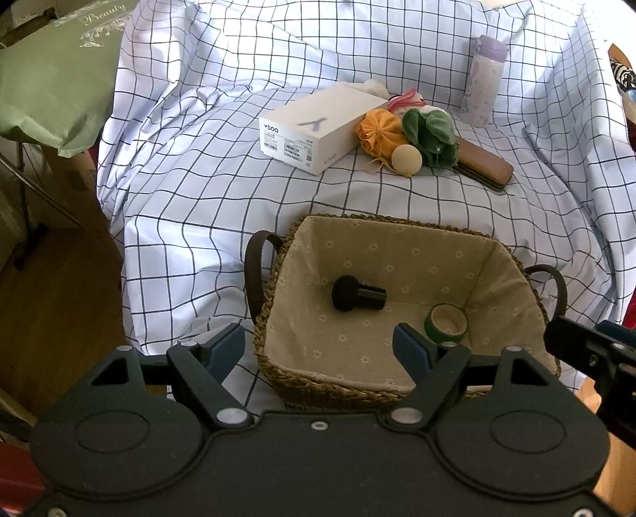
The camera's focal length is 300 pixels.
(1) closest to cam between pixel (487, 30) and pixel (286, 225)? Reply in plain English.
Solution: Pixel (286, 225) is nearer the lens.
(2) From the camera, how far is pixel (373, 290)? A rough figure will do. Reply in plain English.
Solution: It's about 30 centimetres away.
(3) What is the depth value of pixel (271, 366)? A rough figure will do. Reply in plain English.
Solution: It's roughly 17 centimetres from the lens.
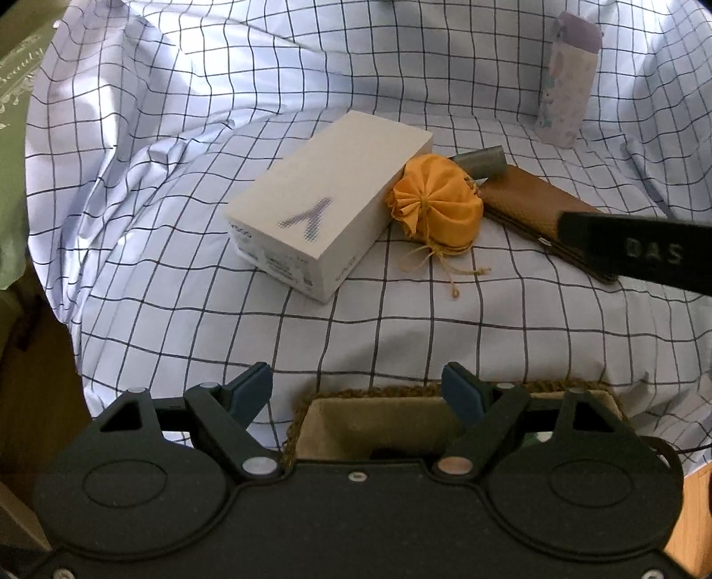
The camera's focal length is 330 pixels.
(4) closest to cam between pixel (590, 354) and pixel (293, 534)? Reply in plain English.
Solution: Pixel (293, 534) is nearer the lens.
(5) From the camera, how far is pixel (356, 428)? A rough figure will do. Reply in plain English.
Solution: It's about 20 centimetres away.
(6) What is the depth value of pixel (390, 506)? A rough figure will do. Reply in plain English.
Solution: It's roughly 5 centimetres from the lens.
